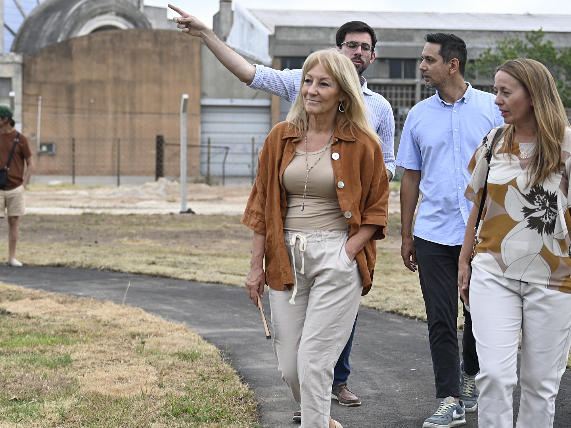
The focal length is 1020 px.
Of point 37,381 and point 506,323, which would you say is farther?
point 37,381

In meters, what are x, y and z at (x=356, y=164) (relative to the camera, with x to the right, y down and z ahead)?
(0.29, -0.20, 4.22)

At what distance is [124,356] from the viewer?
6897mm

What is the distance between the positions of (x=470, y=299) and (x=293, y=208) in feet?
2.71

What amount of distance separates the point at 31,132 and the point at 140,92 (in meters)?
5.76

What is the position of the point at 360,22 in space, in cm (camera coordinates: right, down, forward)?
(38, -98, 527)

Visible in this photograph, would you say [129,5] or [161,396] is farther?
[129,5]

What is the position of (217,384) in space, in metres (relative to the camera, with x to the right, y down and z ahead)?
(-0.41, 1.03, 6.13)

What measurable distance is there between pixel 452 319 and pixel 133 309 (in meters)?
4.27

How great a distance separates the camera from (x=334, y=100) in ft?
13.9

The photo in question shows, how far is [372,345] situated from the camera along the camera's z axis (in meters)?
7.72

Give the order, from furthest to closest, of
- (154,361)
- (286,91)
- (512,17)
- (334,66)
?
(512,17)
(154,361)
(286,91)
(334,66)

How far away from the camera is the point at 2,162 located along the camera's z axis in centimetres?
1207

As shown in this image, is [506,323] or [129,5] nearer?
[506,323]

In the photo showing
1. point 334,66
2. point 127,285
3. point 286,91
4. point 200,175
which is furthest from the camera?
point 200,175

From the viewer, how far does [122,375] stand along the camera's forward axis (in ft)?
20.6

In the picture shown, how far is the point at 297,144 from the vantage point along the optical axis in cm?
431

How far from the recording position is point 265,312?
942cm

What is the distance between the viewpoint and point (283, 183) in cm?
427

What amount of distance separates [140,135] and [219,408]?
4542 centimetres

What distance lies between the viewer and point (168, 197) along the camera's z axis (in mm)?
31636

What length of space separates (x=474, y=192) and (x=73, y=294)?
6534 mm

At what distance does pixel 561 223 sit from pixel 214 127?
4623 cm
